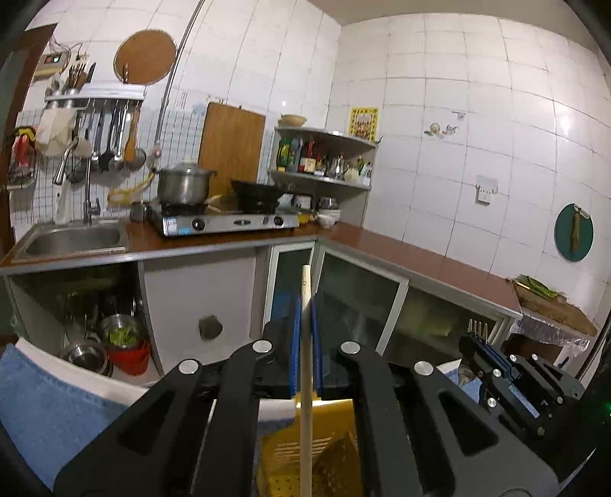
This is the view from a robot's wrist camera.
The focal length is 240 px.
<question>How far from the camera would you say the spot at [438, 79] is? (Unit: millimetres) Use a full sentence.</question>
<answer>The range from the camera to the spot at [438, 79] is 1158 millimetres.</answer>
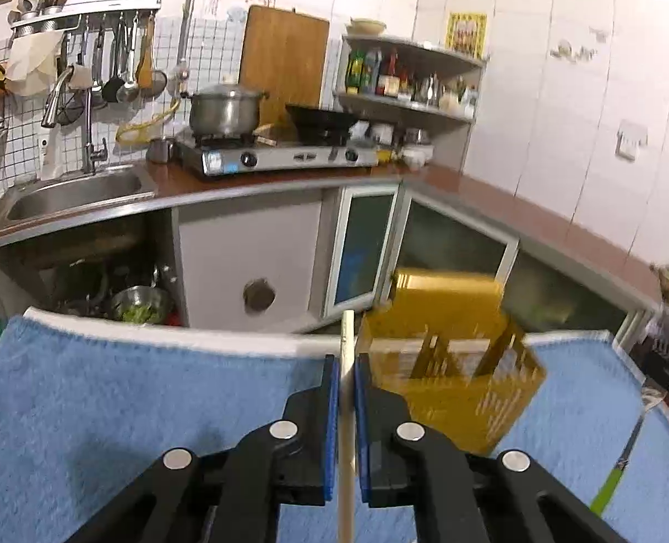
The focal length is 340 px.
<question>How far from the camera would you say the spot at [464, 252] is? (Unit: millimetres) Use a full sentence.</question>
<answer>The range from the camera to the spot at [464, 252] is 1222 millimetres.</answer>
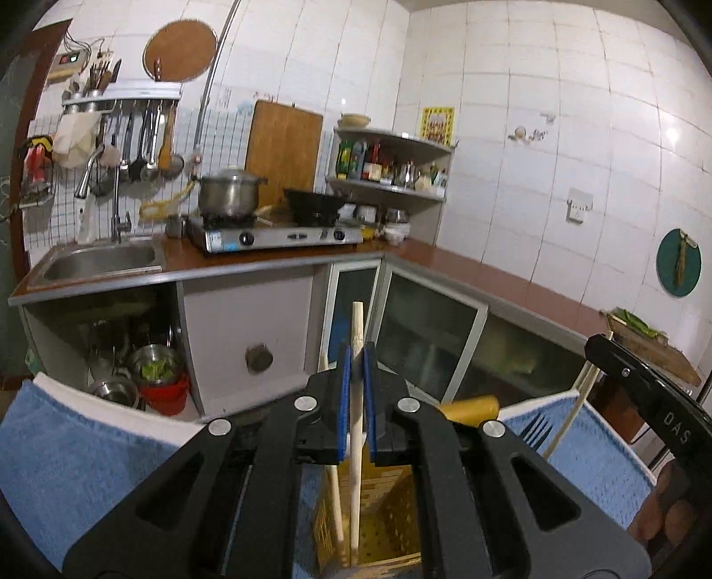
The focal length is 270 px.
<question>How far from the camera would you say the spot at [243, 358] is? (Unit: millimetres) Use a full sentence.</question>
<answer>The range from the camera to the spot at [243, 358] is 1019 millimetres.</answer>
